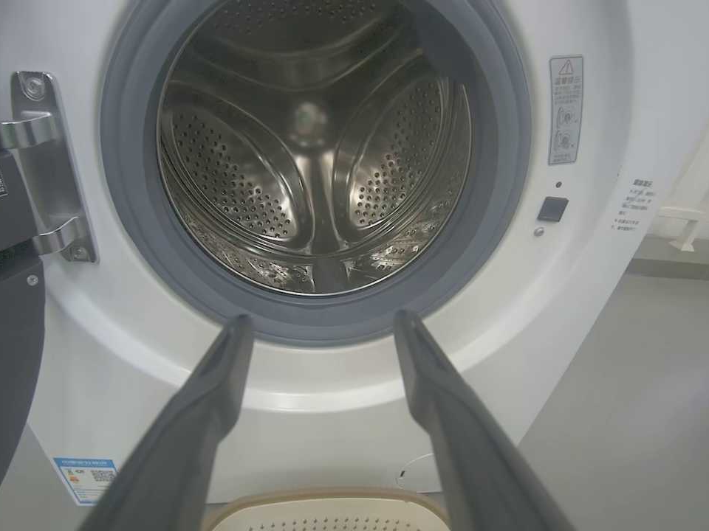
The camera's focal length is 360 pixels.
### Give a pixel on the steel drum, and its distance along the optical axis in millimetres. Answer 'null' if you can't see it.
311,169, 635 mm

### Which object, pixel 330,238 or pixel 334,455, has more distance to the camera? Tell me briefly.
Comparing pixel 330,238 with pixel 334,455, the object at greater depth is pixel 330,238.

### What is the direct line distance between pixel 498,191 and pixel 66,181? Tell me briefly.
From pixel 498,191 to pixel 66,181 it is 339 mm.

